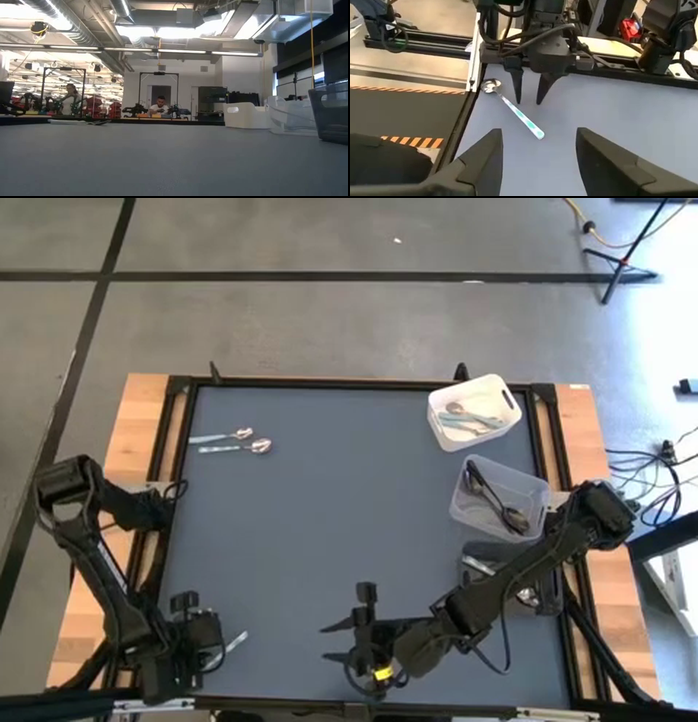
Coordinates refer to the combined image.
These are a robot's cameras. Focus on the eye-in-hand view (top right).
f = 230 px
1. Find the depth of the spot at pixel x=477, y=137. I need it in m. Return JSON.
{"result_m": 0.344}
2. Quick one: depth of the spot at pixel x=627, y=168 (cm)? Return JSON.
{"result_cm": 6.8}
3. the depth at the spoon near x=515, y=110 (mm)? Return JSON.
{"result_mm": 396}
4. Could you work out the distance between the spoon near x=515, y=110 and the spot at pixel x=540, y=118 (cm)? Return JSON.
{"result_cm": 4.5}
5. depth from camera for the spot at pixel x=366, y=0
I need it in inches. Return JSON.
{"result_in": 17.9}
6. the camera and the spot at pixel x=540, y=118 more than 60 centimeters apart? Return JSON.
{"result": false}
